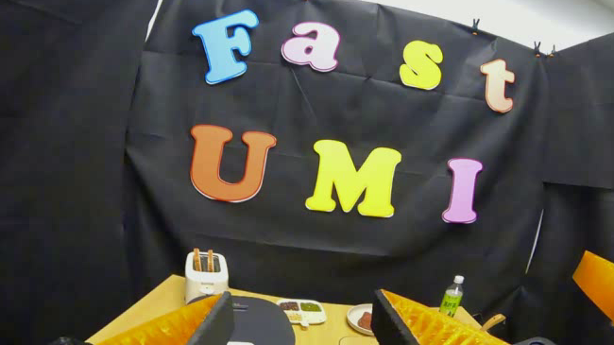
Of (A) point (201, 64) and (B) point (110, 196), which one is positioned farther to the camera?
(A) point (201, 64)

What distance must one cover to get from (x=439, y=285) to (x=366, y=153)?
26.49 inches

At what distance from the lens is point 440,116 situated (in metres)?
1.111

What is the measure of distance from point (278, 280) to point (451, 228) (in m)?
0.710

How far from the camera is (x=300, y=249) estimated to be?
1.088m

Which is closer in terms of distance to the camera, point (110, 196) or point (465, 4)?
point (110, 196)

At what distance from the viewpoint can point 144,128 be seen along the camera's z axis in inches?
40.88

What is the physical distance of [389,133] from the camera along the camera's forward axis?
1111 millimetres

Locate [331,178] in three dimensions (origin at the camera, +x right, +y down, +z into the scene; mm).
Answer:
(88, 24, 1102)

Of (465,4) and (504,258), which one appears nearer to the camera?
(504,258)

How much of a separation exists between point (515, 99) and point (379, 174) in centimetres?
74.0

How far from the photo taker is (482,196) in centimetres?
105.7

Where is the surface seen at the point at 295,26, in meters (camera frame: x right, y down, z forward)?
(-0.050, -0.663, 1.084)

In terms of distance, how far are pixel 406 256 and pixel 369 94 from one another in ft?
2.394

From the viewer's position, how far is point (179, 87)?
1.063m

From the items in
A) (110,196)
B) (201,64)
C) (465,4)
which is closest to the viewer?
(110,196)

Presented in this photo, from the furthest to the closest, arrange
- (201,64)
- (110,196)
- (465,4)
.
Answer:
(465,4), (201,64), (110,196)

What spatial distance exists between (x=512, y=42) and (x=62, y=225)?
203.8 cm

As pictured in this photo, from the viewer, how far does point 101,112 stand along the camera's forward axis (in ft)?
2.813

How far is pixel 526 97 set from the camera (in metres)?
1.033

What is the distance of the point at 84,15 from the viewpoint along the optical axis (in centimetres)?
63.8

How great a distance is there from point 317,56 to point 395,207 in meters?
0.727

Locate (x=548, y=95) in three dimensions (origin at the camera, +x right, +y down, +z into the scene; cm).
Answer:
(112.0, -39.7, 102.6)
